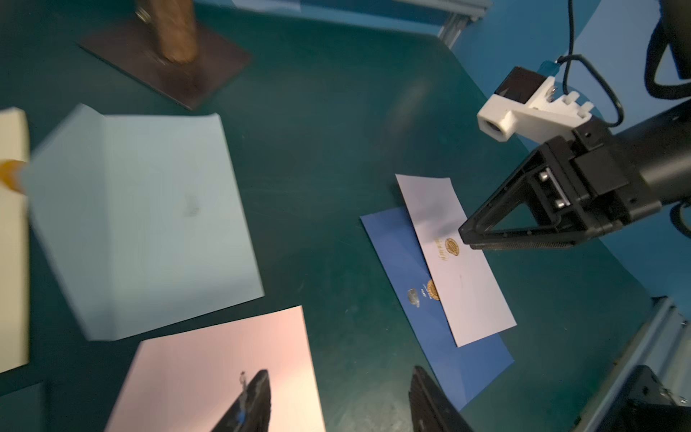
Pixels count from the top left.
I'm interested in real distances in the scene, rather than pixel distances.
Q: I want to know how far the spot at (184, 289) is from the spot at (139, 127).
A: 17.3 cm
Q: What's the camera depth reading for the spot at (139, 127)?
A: 25.3 cm
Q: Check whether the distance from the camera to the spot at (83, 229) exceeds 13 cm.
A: yes
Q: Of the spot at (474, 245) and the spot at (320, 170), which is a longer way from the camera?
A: the spot at (320, 170)
